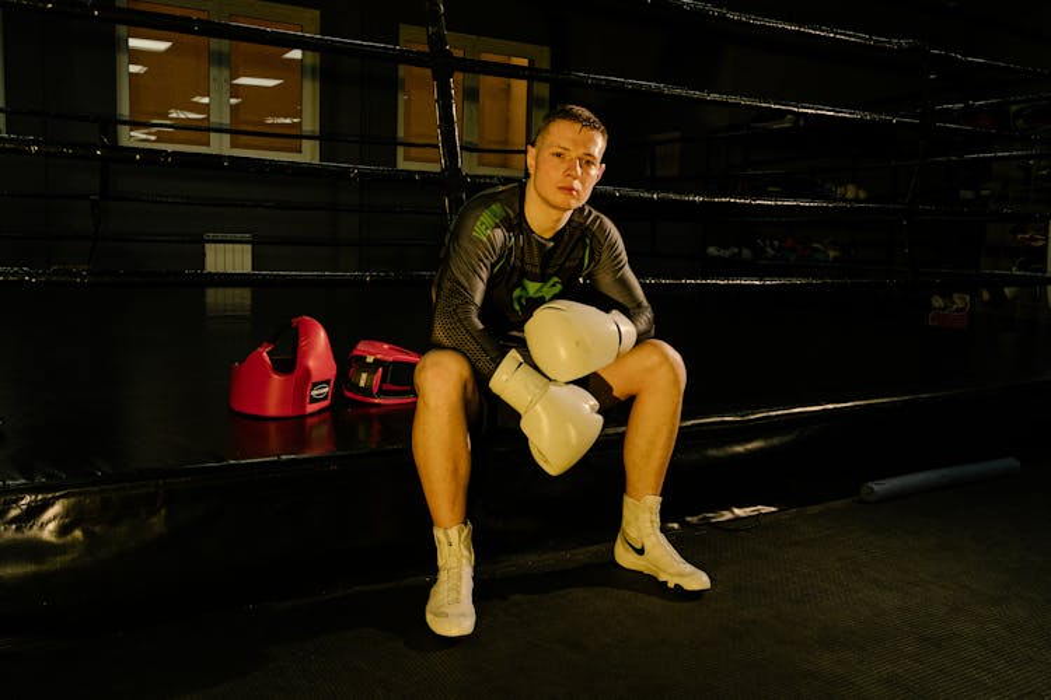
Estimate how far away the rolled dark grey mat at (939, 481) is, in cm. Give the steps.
Edge pixels: (859, 495), (1020, 461)
True size ≈ 40.2 cm
Apparent size = √((1020 − 859)² + (495 − 461)²) = 165 px
Focal length ≈ 840 px
Distance from the camera = focal length × true size ÷ apparent size = 840 × 40.2 ÷ 165 = 204.7 cm
